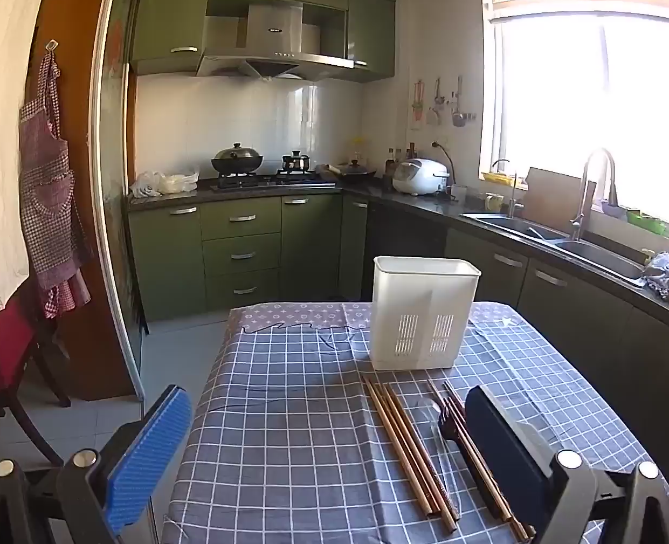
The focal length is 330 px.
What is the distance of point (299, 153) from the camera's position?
2115 millimetres

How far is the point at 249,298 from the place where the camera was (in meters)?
2.003

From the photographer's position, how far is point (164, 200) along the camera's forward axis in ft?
5.132

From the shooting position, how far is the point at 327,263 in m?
2.181

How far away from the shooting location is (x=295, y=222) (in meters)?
1.968

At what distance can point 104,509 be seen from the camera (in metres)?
0.047

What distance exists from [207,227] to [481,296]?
1.412 m

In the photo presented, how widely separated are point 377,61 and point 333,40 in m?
0.342

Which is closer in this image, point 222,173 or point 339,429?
point 339,429

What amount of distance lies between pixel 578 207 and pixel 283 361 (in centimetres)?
144.2

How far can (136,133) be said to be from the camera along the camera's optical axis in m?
1.777

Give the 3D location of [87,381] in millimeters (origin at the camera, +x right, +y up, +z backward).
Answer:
(-1127, -476, -1143)

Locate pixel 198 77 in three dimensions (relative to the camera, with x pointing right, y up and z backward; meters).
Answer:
(-0.907, 1.344, -1.841)

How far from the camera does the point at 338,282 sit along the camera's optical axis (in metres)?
2.266

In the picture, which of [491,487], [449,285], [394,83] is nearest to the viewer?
[491,487]

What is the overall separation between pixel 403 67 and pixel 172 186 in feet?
5.780

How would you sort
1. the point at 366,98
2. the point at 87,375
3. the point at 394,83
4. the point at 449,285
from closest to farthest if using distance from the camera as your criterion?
the point at 449,285, the point at 87,375, the point at 394,83, the point at 366,98

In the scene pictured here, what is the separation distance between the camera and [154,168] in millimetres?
1910

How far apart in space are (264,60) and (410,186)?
115.3cm

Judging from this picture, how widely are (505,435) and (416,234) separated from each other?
4.822 feet

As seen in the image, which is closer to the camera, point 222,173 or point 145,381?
point 145,381

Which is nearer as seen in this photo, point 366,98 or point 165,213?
point 165,213

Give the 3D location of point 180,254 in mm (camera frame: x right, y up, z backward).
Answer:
(-849, 110, -1703)
